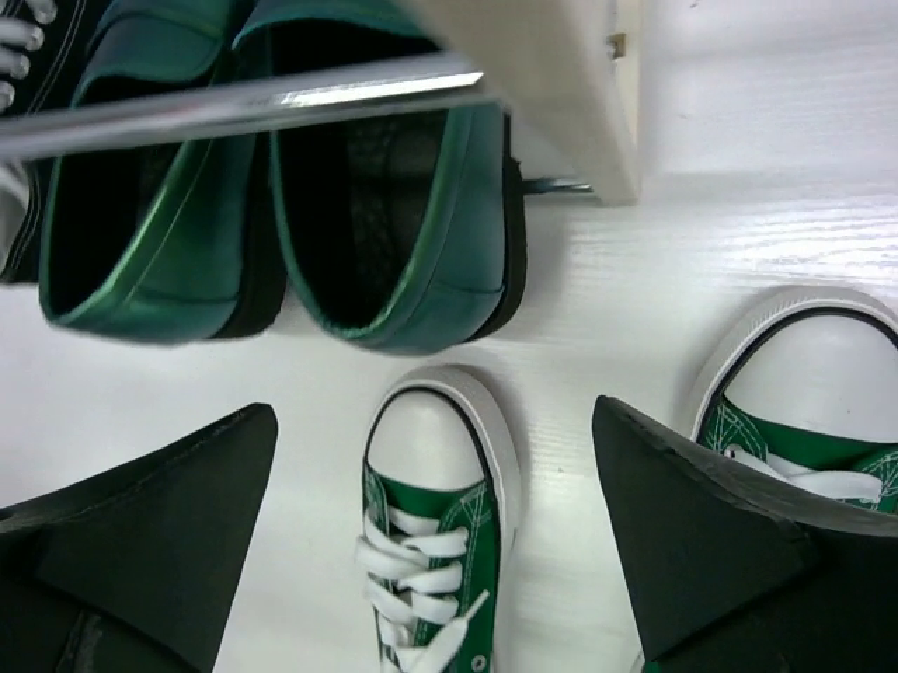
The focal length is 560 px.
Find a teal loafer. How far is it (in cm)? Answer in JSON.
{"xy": [418, 274], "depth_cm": 17.7}
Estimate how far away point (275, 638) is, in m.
0.39
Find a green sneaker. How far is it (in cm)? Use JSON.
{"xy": [441, 484], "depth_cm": 27.8}
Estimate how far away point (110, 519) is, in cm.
7.8
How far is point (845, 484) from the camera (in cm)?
21.1
